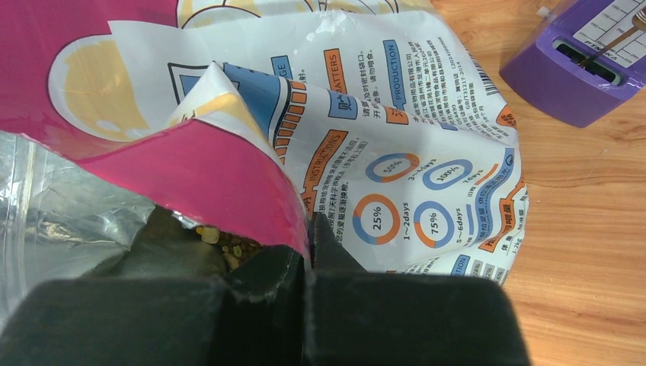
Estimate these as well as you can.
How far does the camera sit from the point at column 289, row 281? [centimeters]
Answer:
7.9
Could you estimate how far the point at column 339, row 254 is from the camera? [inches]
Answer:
3.7
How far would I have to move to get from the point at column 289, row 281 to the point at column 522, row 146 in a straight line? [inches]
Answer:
12.4
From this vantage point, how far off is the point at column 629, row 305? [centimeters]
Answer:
29.0
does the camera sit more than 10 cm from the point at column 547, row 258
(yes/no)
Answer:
Yes
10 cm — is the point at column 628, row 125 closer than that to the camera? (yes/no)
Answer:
No
